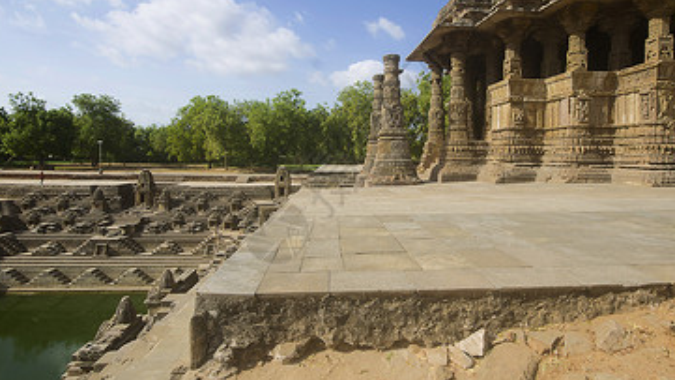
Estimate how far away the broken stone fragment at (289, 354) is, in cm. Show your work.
Edge pixels: (272, 351), (301, 351)
Physical span ≈ 17.9 cm
Span in the image = 301 - 272 = 29 px
Focal length ≈ 360 px
Distance from the camera = focal length × physical span / span in the image = 360 × 17.9 / 29 = 222.2 cm
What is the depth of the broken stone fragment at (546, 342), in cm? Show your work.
Edge pixels: (526, 336), (562, 336)
Physical span ≈ 22.8 cm
Span in the image = 562 - 526 = 36 px
Distance from the camera = focal length × physical span / span in the image = 360 × 22.8 / 36 = 228.0 cm
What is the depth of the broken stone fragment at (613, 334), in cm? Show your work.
Edge pixels: (595, 336), (631, 336)
Physical span ≈ 21.6 cm
Span in the image = 631 - 595 = 36 px
Distance from the camera = focal length × physical span / span in the image = 360 × 21.6 / 36 = 216.0 cm
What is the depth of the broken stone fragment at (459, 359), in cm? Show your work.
Edge pixels: (447, 348), (474, 365)
Physical span ≈ 19.4 cm
Span in the image = √((474 - 447)² + (365 - 348)²) = 32 px
Distance from the camera = focal length × physical span / span in the image = 360 × 19.4 / 32 = 218.2 cm
